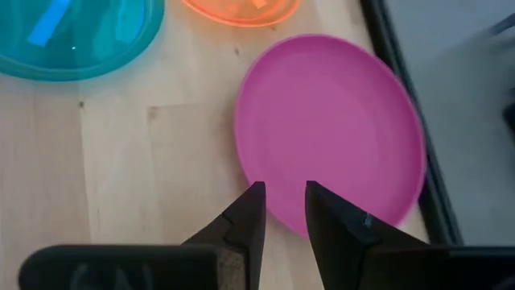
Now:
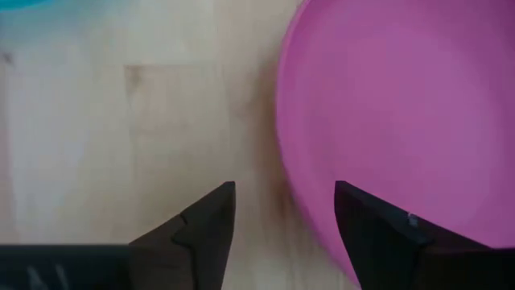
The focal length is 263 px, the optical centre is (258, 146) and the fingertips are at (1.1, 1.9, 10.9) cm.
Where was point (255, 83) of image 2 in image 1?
[221, 115]
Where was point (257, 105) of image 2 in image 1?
[222, 129]
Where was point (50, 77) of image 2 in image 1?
[105, 115]
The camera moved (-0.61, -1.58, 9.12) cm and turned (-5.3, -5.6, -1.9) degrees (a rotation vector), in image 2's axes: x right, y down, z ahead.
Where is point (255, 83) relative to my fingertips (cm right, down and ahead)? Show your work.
In image 1: (221, 115)
Lens distortion: small
Without the rotation = (221, 115) rotated by (5.3, 5.6, 1.9) degrees = (248, 90)
Shift in x = 248 − 255 = -7 px, too small to triangulate
Estimated depth ≈ 13.2 cm
Right of the camera = (x − centre x) × depth / focal length = (255 − 258) × 13.2 / 263 = -0.2 cm
Down from the camera = (y − centre y) × depth / focal length = (83 − 146) × 13.2 / 263 = -3.2 cm
From the fingertips = (right, down, depth) − fingertips = (-0.2, -3.2, 13.2) − (1.1, 1.9, 10.9) = (-1.3, -5.1, 2.3) cm
Between the fingers? no
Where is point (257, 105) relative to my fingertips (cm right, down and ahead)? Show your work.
In image 1: (222, 129)
Lens distortion: small
Without the rotation = (222, 129) rotated by (5.3, 5.6, 1.9) degrees = (249, 104)
Shift in x = 249 − 257 = -8 px, too small to triangulate
Estimated depth ≈ 13.1 cm
Right of the camera = (x − centre x) × depth / focal length = (257 − 258) × 13.1 / 263 = 0.0 cm
Down from the camera = (y − centre y) × depth / focal length = (105 − 146) × 13.1 / 263 = -2.0 cm
From the fingertips = (right, down, depth) − fingertips = (0.0, -2.0, 13.1) − (1.1, 1.9, 10.9) = (-1.1, -3.9, 2.2) cm
Between the fingers? no
